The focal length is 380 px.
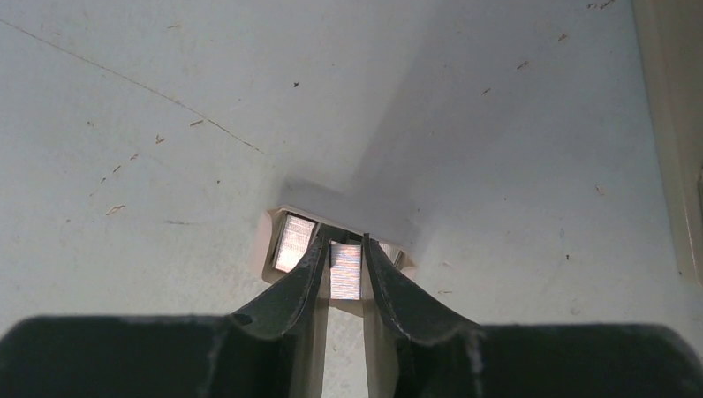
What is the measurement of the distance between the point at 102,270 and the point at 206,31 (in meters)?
0.127

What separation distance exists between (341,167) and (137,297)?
125mm

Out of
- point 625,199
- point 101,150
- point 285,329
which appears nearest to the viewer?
point 285,329

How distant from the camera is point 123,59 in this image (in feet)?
0.505

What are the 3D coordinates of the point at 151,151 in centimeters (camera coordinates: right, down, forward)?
(-8.7, -2.1, 16.4)

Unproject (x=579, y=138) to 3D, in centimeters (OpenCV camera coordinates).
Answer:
(8.5, -2.2, 14.2)

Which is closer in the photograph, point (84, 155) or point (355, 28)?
point (355, 28)

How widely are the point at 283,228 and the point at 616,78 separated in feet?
0.449

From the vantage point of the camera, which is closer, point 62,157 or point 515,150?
point 515,150

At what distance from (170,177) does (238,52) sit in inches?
2.47

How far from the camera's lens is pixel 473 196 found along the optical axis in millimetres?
153

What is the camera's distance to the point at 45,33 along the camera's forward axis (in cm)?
15.5

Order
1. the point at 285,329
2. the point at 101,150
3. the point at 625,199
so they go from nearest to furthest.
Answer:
the point at 285,329
the point at 625,199
the point at 101,150

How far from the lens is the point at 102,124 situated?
16.4 cm

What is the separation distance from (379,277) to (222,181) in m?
0.094

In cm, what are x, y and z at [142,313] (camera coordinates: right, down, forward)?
(-10.6, 5.8, 19.1)

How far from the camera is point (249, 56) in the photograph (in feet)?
0.484

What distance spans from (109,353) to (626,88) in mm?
165

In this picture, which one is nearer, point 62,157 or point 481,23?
point 481,23

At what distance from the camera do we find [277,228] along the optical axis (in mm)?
162

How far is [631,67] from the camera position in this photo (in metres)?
0.133

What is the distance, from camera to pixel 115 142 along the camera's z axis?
6.50 inches

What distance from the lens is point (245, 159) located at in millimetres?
160
